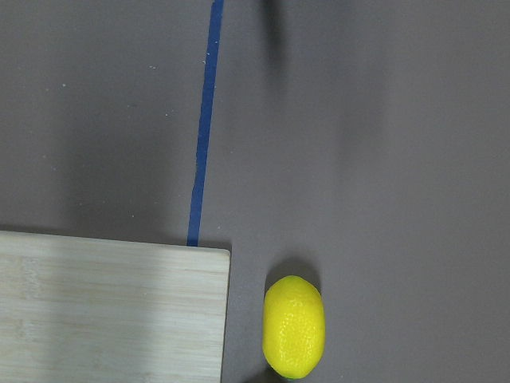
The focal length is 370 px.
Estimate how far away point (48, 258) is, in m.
0.316
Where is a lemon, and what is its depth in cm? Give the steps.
Location: (295, 326)
Edge pixels: (263, 327), (324, 327)
Size in the image = 324 - 263 = 61 px
Actual size ≈ 5.0 cm
Distance from the camera = focal length * actual size / size in the image = 370 * 5.0 / 61 = 30.3 cm
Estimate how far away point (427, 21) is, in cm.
32.0
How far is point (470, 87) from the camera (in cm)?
32.6
